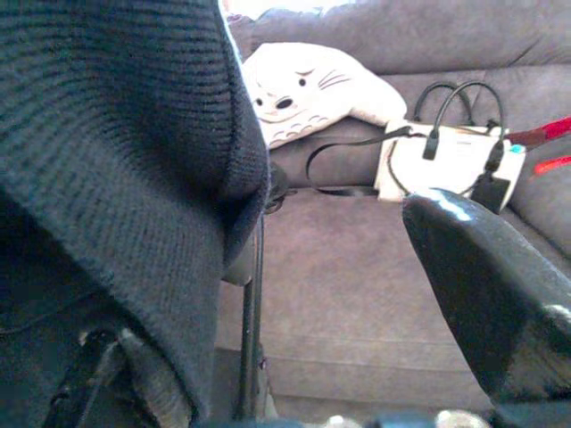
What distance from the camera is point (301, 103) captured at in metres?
0.847

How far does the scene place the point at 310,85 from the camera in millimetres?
829

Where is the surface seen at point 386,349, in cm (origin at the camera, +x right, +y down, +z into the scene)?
(15.4, 22.1, 56.8)

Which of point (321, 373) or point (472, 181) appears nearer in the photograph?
point (321, 373)

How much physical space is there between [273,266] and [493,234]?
2.013 feet

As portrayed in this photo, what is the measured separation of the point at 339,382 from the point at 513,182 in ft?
1.744

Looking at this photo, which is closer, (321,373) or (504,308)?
(504,308)

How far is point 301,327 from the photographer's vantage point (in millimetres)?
596

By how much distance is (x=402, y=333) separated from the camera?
56.5 cm

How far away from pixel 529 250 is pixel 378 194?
812mm

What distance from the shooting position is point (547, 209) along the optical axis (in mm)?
717

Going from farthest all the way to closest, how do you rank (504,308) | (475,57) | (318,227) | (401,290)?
(475,57) → (318,227) → (401,290) → (504,308)

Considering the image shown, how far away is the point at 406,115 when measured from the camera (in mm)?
898

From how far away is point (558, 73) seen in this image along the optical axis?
2.852 feet

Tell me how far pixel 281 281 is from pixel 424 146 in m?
0.404

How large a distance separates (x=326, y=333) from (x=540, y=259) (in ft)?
1.830

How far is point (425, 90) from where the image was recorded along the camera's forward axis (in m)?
0.907

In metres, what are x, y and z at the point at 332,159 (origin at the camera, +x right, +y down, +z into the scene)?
(0.109, -0.127, 0.906)

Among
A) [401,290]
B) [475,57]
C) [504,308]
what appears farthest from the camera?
[475,57]

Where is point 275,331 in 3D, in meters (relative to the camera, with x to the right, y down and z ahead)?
(-0.023, 0.204, 0.604)

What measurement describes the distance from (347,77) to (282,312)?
552mm

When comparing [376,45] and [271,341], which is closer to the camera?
[271,341]

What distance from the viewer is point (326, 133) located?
0.906m
